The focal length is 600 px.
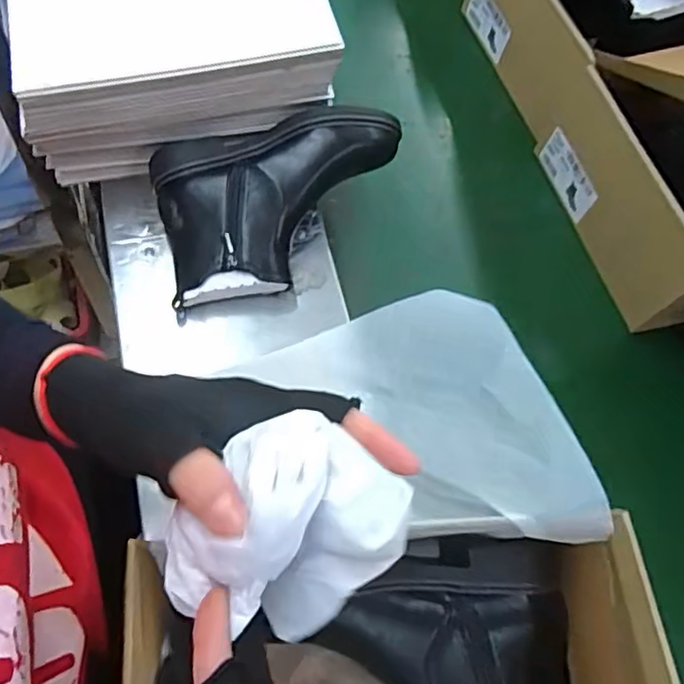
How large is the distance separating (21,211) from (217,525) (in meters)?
0.792

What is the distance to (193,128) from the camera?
58.6 centimetres

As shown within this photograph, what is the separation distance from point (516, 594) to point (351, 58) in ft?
2.194

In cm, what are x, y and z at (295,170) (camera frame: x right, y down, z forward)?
(-5.2, -16.8, 58.5)

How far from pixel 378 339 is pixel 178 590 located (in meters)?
0.360

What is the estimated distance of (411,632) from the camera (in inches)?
18.03

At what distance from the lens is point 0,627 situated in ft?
0.799

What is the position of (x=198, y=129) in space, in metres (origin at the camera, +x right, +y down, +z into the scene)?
(-0.150, -0.215, 0.589)

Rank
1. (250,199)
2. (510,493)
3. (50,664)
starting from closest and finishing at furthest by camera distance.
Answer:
(50,664)
(510,493)
(250,199)

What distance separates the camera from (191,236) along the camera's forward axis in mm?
573

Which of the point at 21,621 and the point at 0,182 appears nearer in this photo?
the point at 21,621

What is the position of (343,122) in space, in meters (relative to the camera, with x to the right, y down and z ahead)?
(-0.006, -0.215, 0.593)

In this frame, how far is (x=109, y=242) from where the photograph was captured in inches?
24.19

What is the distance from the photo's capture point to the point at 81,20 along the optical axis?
24.96 inches

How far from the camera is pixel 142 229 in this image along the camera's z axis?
623mm

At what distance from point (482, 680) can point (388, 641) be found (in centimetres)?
7.0

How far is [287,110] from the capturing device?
1.996ft

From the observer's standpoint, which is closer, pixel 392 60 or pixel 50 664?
pixel 50 664

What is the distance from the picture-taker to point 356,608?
0.454 meters

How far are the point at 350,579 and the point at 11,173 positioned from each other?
0.743 m

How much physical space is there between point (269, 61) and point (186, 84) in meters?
0.079

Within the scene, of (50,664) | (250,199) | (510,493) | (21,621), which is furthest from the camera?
(250,199)

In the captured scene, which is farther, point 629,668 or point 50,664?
point 629,668
